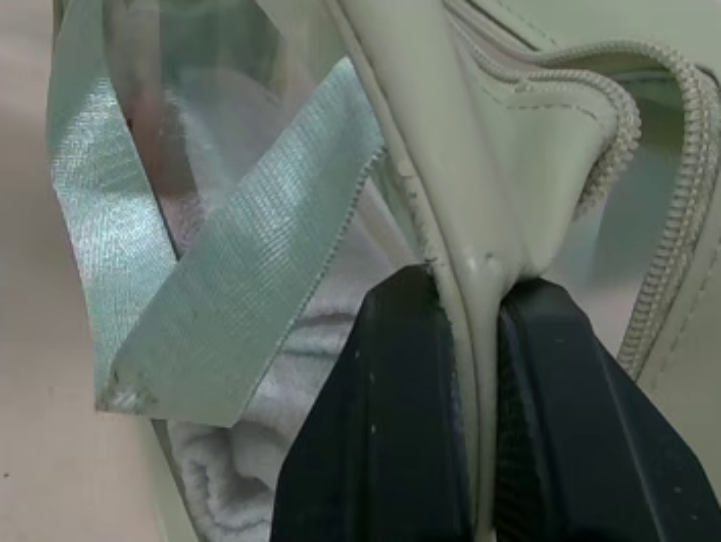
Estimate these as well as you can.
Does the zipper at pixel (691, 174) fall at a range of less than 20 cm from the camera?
Yes
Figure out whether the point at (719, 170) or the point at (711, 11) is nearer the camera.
point at (719, 170)
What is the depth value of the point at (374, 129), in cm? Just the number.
9.4
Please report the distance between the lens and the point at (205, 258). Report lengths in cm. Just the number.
11.4
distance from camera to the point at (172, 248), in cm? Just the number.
17.9
